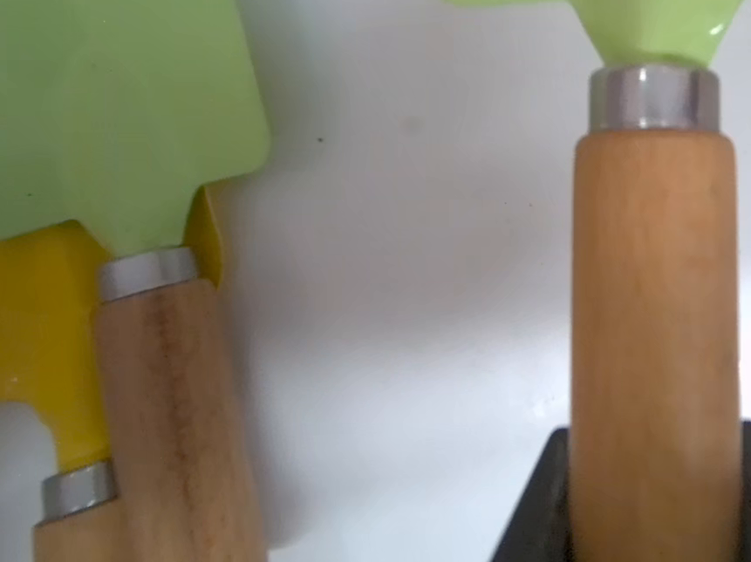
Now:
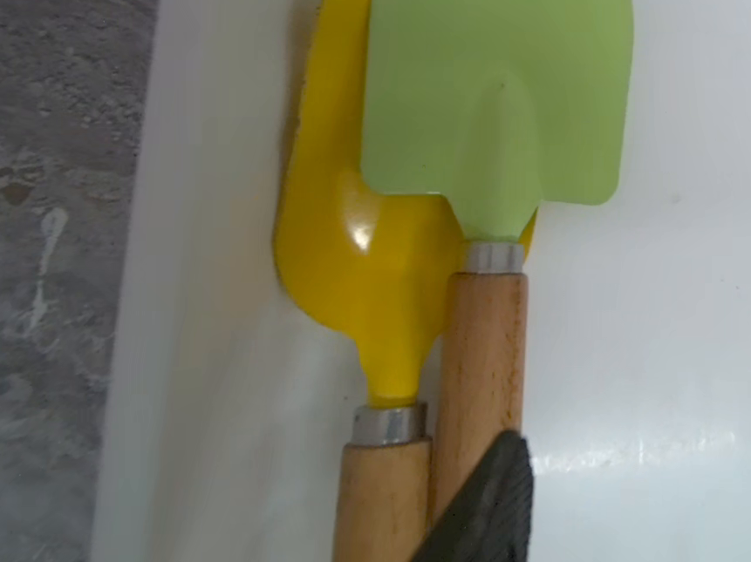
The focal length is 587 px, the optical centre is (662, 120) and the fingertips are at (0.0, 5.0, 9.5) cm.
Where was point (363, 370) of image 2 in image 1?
[50, 435]
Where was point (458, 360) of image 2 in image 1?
[113, 406]
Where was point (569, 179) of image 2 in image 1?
[215, 152]
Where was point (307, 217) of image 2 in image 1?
out of view
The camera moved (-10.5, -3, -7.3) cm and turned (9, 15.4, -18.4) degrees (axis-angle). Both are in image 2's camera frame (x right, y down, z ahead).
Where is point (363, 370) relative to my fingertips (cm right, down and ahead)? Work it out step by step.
Same point in image 1: (50, 435)
Lens distortion: small
Without the rotation = (50, 435) rotated by (-9, -15.4, 18.4) degrees = (-694, 380)
Disparity in x = -694 - 363 = -1057 px
Pixels from centre = -694 - 662 = -1356 px
Depth = (focal length * move right - pixels from centre * move ahead) / disparity = (587 * (-10.5) - (-1356) * (-7.3)) / (-1057) = (-6163.5 - 9898.8) / (-1057) = -16062.3 / (-1057) = 15.2 cm
Right of the camera ~ -7.7 cm
Down from the camera ~ 6.1 cm
From the fingertips = (right, down, depth) - fingertips = (-7.7, 6.1, 15.2) - (0.0, 5.0, 9.5) = (-7.7, 1.1, 5.7) cm
Is that point where the fingertips would close? no
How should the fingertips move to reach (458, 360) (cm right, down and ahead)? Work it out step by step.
Same point in image 1: (113, 406)
Lens distortion: small
Without the rotation = (113, 406) rotated by (-9, -15.4, 18.4) degrees = (-517, 356)
Disparity in x = -517 - 458 = -975 px
Pixels from centre = -517 - 662 = -1179 px
Depth = (focal length * move right - pixels from centre * move ahead) / disparity = (587 * (-10.5) - (-1179) * (-7.3)) / (-975) = (-6163.5 - 8606.7) / (-975) = -14770.2 / (-975) = 15.1 cm
Right of the camera ~ -5.3 cm
Down from the camera ~ 5.8 cm
From the fingertips = (right, down, depth) - fingertips = (-5.3, 5.8, 15.1) - (0.0, 5.0, 9.5) = (-5.3, 0.8, 5.6) cm
Is that point where the fingertips would close? no
